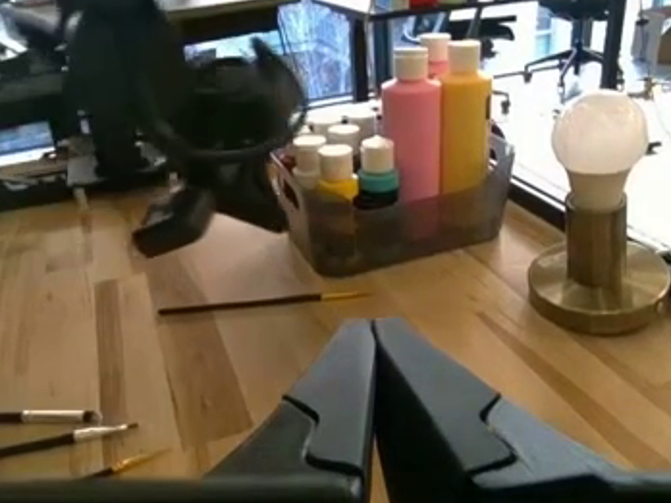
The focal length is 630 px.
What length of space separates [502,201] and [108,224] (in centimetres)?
39.4

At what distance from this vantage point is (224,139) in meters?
0.41

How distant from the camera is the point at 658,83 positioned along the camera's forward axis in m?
3.73

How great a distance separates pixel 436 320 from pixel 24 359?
0.985 feet

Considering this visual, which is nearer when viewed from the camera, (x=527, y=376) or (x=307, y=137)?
(x=527, y=376)

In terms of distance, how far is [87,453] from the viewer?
0.36m

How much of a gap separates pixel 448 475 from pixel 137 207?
0.66 metres

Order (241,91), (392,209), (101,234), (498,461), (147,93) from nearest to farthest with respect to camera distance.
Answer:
(498,461), (147,93), (241,91), (392,209), (101,234)

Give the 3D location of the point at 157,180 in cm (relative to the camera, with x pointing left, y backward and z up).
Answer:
(21.4, -74.3, 8.6)

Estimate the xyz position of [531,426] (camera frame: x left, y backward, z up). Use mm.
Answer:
(-21, -69, -19)

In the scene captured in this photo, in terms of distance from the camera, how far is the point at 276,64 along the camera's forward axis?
1.298ft

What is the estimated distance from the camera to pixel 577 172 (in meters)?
0.40

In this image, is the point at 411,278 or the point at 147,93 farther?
the point at 411,278

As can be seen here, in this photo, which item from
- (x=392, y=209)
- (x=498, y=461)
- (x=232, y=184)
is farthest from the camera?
(x=392, y=209)

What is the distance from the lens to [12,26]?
1278 mm

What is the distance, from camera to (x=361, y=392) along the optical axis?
0.251ft

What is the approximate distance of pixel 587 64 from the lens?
147.90 inches

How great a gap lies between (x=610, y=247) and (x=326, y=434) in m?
0.41

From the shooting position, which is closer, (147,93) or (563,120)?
(147,93)

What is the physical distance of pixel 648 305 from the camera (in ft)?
1.39

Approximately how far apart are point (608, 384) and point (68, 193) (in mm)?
601

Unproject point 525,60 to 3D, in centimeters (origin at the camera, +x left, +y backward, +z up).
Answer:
(-113.0, -371.8, 114.1)

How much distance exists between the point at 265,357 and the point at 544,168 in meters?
0.37
